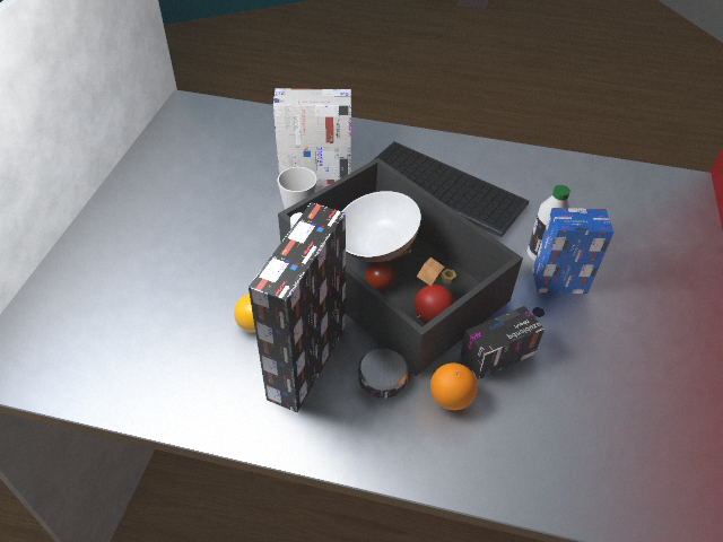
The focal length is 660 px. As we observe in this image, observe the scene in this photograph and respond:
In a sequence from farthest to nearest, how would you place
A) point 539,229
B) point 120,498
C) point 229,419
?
point 120,498
point 539,229
point 229,419

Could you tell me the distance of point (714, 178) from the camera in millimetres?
1515

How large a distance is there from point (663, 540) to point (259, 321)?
0.673m

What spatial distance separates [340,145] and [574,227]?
519 millimetres

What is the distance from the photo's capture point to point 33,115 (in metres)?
1.206

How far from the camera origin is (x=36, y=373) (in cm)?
113.3

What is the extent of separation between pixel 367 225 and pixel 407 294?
0.158m

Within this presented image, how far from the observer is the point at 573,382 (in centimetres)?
114.5

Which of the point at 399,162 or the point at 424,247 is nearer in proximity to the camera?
the point at 424,247

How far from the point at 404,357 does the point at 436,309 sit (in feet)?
0.335

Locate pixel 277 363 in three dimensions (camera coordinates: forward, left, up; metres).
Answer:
(1.003, 0.128, -0.141)

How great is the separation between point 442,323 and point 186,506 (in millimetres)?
1214

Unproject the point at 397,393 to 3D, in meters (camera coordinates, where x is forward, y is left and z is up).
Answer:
(1.111, -0.060, -0.207)

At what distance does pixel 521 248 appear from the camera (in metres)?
1.362

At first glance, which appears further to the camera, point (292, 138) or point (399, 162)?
point (399, 162)

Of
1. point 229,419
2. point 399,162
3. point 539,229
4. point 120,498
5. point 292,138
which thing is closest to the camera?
point 229,419

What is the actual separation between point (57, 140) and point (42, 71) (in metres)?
0.137

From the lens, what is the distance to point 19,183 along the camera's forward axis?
1.203 m

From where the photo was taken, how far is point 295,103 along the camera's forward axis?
1329 millimetres

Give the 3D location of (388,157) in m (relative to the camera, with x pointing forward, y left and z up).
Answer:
(1.534, -0.062, 0.265)

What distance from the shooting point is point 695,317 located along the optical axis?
1248 millimetres

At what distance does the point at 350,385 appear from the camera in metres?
1.130

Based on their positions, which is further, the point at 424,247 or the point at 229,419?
the point at 424,247
